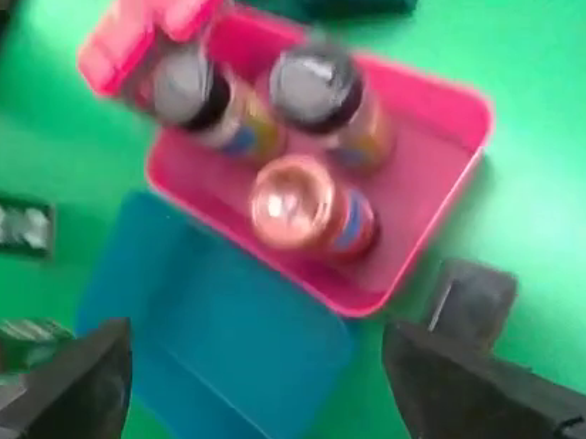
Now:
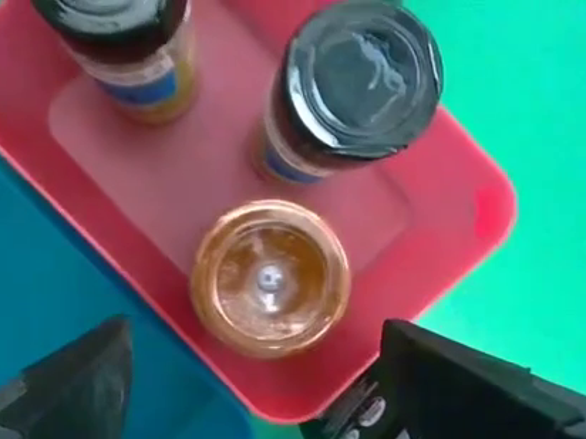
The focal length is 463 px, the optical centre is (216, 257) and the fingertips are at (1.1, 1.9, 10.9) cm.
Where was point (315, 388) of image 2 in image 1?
[381, 282]
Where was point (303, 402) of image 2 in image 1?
[373, 294]
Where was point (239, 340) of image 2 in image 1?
[280, 244]
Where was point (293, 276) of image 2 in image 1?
[294, 194]
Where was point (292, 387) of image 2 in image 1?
[366, 287]
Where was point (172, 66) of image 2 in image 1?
[238, 121]
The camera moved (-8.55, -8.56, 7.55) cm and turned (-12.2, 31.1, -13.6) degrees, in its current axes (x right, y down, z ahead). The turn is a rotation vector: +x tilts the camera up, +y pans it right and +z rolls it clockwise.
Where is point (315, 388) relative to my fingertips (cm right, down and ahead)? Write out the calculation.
In image 1: (381, 282)
Lens distortion: small
With the camera's turn undone = (381, 282) rotated by (12.2, -31.1, 13.6) degrees = (125, 189)
Disparity in y = 189 − 388 = -199 px
Pixels from centre = 189 − 257 = -68 px
Depth = (focal length × move down − pixels from centre × move ahead) ÷ disparity = (463 × (-8.56) − (-68) × 7.55) ÷ (-199) = (-3963.28 − (-513.4)) ÷ (-199) = -3449.88 ÷ (-199) = 17.3 cm
Right of the camera = (x − centre x) × depth ÷ focal length = (315 − 216) × 17.3 ÷ 463 = 3.7 cm
Down from the camera = (y − centre y) × depth ÷ focal length = (388 − 257) × 17.3 ÷ 463 = 4.9 cm
From the fingertips = (right, down, depth) − fingertips = (3.7, 4.9, 17.3) − (1.1, 1.9, 10.9) = (2.6, 3.0, 6.4) cm
Between the fingers? no
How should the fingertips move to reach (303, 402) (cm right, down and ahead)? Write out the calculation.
In image 1: (373, 294)
Lens distortion: small
With the camera's turn undone = (373, 294) rotated by (12.2, -31.1, 13.6) degrees = (115, 199)
Disparity in y = 199 − 402 = -203 px
Pixels from centre = 199 − 257 = -58 px
Depth = (focal length × move down − pixels from centre × move ahead) ÷ disparity = (463 × (-8.56) − (-58) × 7.55) ÷ (-203) = (-3963.28 − (-437.9)) ÷ (-203) = -3525.38 ÷ (-203) = 17.4 cm
Right of the camera = (x − centre x) × depth ÷ focal length = (303 − 216) × 17.4 ÷ 463 = 3.3 cm
Down from the camera = (y − centre y) × depth ÷ focal length = (402 − 257) × 17.4 ÷ 463 = 5.4 cm
From the fingertips = (right, down, depth) − fingertips = (3.3, 5.4, 17.4) − (1.1, 1.9, 10.9) = (2.2, 3.5, 6.5) cm
Between the fingers? no
